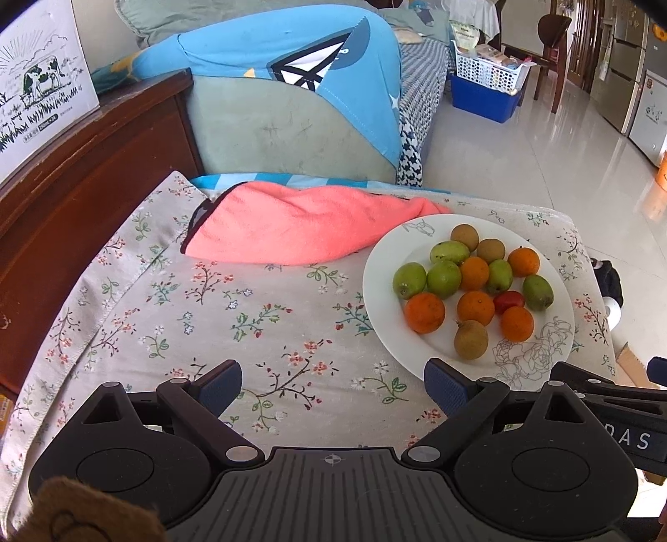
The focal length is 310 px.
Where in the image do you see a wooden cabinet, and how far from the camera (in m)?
[84, 167], 0.247 m

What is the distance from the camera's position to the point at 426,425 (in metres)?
0.198

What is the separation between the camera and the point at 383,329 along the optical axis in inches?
9.36

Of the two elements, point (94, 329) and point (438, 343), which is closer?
point (438, 343)

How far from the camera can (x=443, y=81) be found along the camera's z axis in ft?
3.677

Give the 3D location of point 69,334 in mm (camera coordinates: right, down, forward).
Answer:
(-280, 48, 238)

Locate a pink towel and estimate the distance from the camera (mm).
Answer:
(292, 225), 306 mm

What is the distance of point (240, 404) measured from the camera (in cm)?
21.7

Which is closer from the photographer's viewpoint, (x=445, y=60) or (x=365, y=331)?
(x=365, y=331)

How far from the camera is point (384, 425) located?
0.201 m

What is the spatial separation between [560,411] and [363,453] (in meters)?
0.065

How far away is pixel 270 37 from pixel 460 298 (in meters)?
0.367

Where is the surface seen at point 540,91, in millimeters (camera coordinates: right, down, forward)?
(1702, -1635, 1774)

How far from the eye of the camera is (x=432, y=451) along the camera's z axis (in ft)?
0.202

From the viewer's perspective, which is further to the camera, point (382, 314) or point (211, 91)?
point (211, 91)

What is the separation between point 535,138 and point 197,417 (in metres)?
1.796

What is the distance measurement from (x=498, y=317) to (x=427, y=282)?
0.072m

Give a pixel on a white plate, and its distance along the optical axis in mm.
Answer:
(538, 359), 212 mm

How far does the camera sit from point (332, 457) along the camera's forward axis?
0.060 metres

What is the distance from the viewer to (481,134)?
1.221 m
